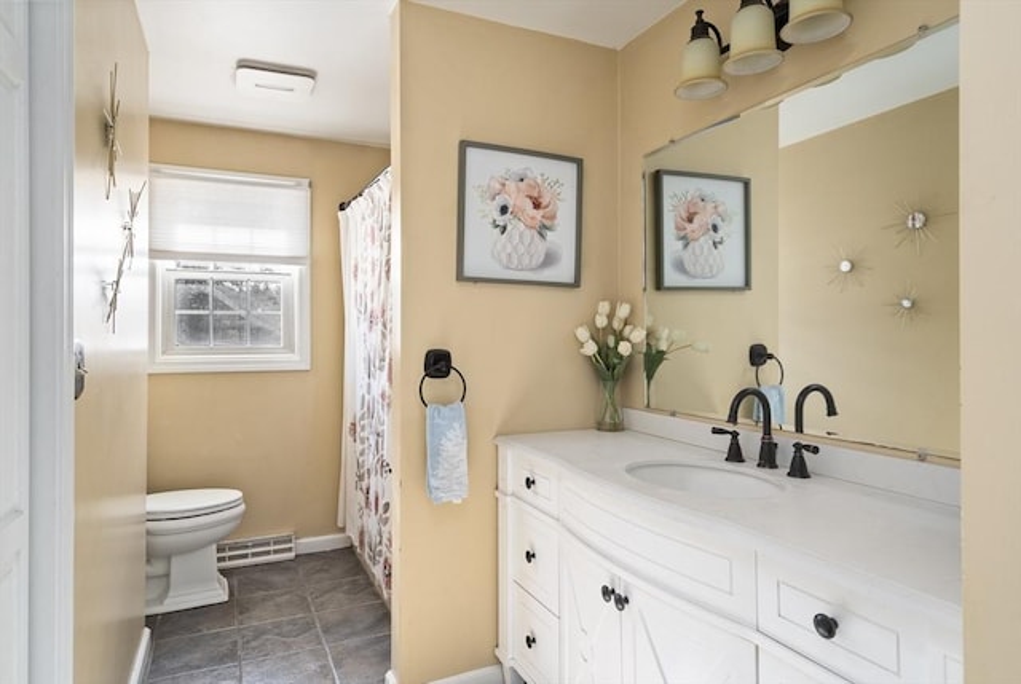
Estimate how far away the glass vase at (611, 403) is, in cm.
218.8
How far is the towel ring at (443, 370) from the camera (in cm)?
196.1
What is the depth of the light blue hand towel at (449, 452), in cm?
190.8
